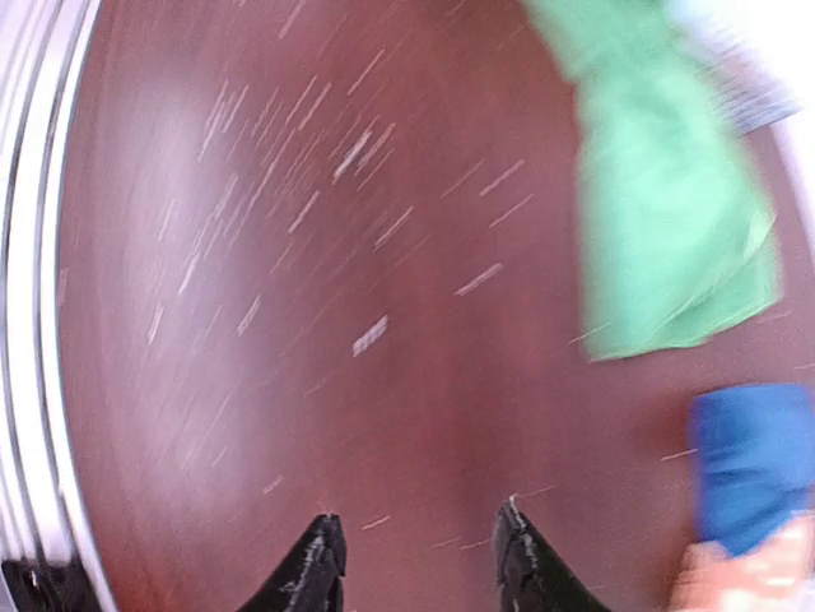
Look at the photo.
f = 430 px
I'd like the distance from the camera to the blue towel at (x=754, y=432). (Unit: centimeters)
21.1cm.
can u tell if the green cloth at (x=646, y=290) is left or right of gripper
Right for the green cloth.
does the tool need to go right to center on the blue towel
(yes/no)
yes
What's the along-axis gap between the gripper tips and the green cloth (centimeters)?
About 18.5cm.
